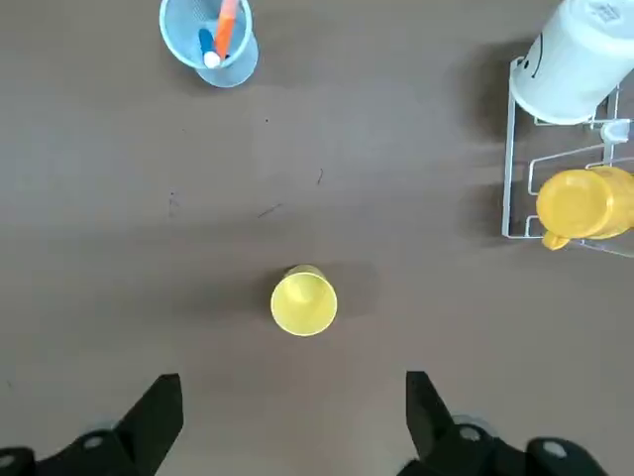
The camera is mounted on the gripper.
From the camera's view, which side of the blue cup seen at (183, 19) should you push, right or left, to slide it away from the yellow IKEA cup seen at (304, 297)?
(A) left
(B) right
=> (B) right
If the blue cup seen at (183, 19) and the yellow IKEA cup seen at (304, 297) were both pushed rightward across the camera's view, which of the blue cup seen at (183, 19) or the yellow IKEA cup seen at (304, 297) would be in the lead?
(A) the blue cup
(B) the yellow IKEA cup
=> (B) the yellow IKEA cup
